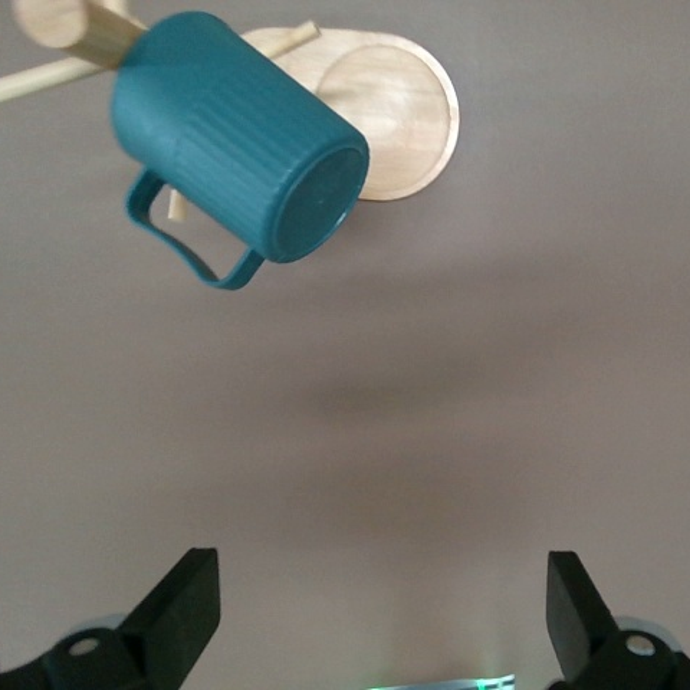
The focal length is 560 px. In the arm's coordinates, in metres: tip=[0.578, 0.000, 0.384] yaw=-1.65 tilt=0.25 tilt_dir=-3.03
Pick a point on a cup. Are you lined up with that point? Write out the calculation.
Cup: at (220, 128)
Where the gripper would land: (389, 282)
Error right in the image ≈ -0.068 m
Error up in the image ≈ 0.127 m
Image right, in the arm's axes = (cos(yaw), sin(yaw)) = (cos(-1.65), sin(-1.65)) = (-0.079, -0.997)
Image up, in the arm's axes = (-sin(yaw), cos(yaw)) = (0.997, -0.079)
Move = error right × image right + error up × image up = -0.068 × (-0.079, -0.997) + 0.127 × (0.997, -0.079) = (0.132, 0.058) m
Goal = tip + move = (0.578, 0.000) + (0.132, 0.058) = (0.710, 0.058) m
Length of the move = √(0.132² + 0.058²) = 0.144 m
Lined up (within 0.02 m)? 0.144 ≥ 0.02, so no
